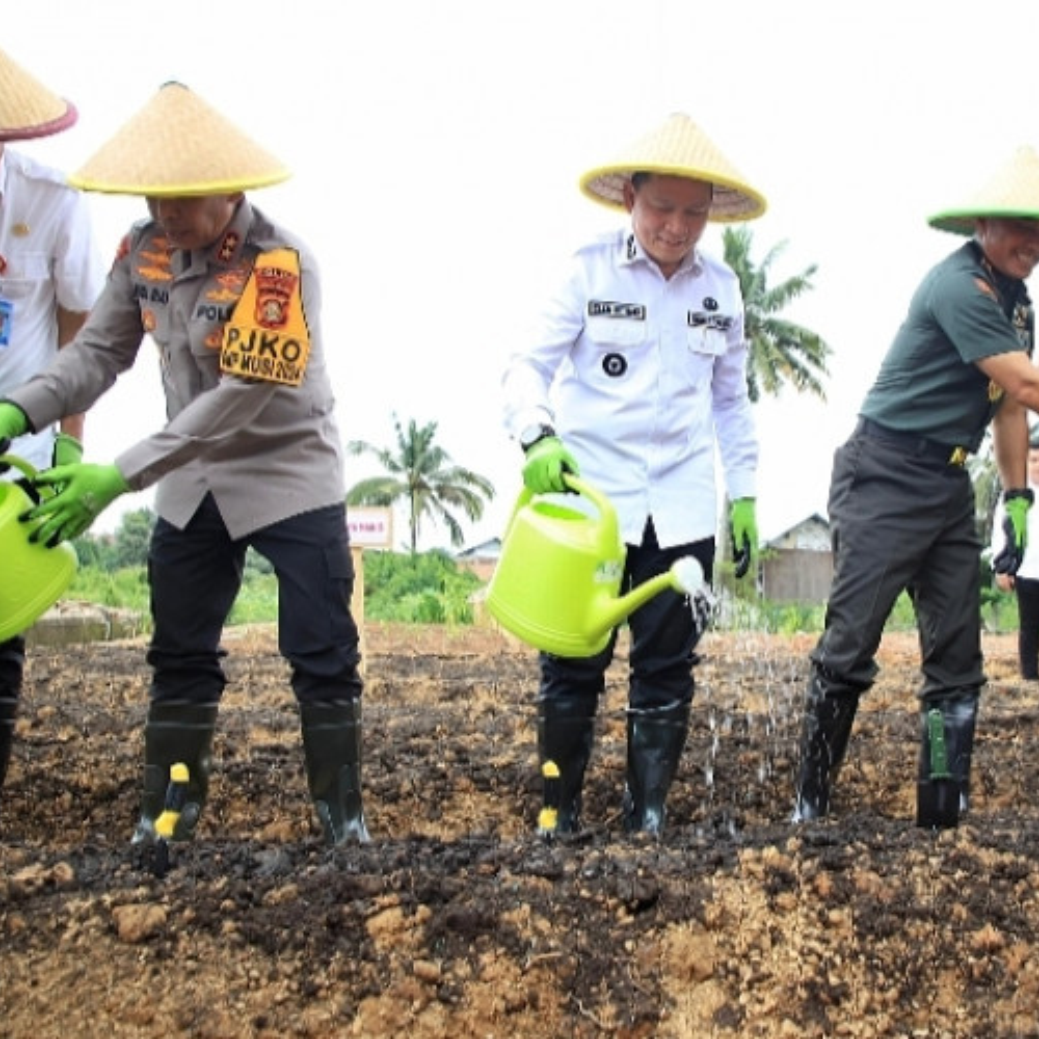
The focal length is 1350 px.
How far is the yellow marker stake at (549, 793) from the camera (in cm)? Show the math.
Endpoints: (554, 760), (549, 837)
Actual span ~ 17.7 cm
Span in pixels = sqrt((554 - 549)**2 + (837 - 760)**2) = 77 px
Depth = focal length * actual span / span in pixels = 1350 * 17.7 / 77 = 310.3 cm
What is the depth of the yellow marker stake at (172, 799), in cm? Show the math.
Endpoints: (184, 762), (161, 841)
Actual span ~ 14.9 cm
Span in pixels = sqrt((184 - 161)**2 + (841 - 762)**2) = 82 px
Depth = focal length * actual span / span in pixels = 1350 * 14.9 / 82 = 245.3 cm
